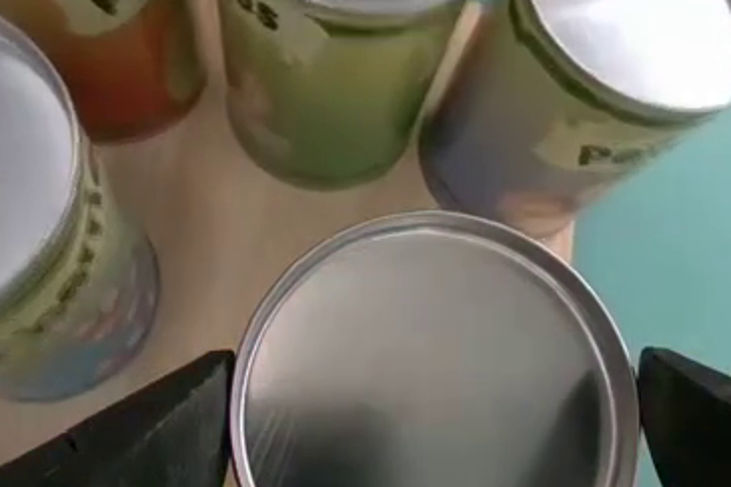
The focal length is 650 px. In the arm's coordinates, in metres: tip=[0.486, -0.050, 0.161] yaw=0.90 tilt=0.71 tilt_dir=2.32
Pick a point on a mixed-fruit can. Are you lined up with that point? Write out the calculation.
Mixed-fruit can: at (433, 425)
Going straight down, the gripper lands at: (457, 388)
Gap right in the image ≈ -0.004 m
Gap up in the image ≈ -0.006 m
Image right, in the arm's axes = (cos(yaw), sin(yaw)) = (cos(0.90), sin(0.90)) = (0.622, 0.783)
Image up, in the arm's axes = (-sin(yaw), cos(yaw)) = (-0.783, 0.622)
Move = gap right * image right + gap up * image up = -0.004 * (0.622, 0.783) + (-0.006) * (-0.783, 0.622) = (0.002, -0.007) m
Goal = tip + move = (0.486, -0.050) + (0.002, -0.007) = (0.488, -0.057) m
Length of the move = sqrt(0.002^2 + (-0.007)^2) = 0.007 m
Lined up (within 0.02 m)? 0.007 < 0.02, so yes
